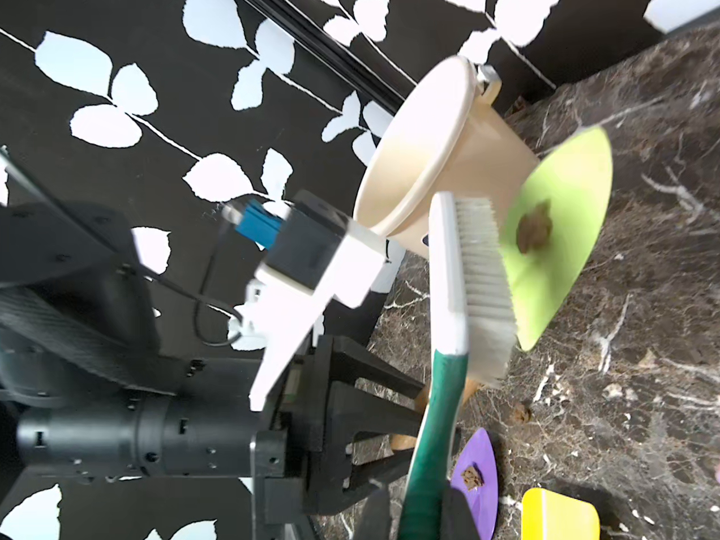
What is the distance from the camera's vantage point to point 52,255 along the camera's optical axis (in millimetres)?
166

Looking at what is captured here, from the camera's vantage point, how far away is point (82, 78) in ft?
2.106

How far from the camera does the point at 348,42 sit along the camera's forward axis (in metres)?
0.728

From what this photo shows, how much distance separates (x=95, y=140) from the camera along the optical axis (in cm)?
64.7

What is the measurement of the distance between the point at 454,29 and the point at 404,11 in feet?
0.277

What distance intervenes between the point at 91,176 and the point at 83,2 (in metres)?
0.237

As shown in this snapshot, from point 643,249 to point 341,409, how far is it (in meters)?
0.308

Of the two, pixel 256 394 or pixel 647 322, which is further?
pixel 647 322

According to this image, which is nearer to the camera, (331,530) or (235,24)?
(331,530)

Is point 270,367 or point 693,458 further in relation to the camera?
point 693,458

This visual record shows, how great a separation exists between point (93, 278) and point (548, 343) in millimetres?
365

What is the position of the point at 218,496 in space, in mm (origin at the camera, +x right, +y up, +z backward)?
(-245, -375, -703)

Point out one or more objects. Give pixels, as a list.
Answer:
- brush (475,271)

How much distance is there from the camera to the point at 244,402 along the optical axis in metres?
0.198

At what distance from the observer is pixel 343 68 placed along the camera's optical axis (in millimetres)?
768

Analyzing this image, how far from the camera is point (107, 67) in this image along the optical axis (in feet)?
2.141

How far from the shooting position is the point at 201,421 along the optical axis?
191mm

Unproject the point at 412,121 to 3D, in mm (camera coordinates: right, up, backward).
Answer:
(72, 181, -500)
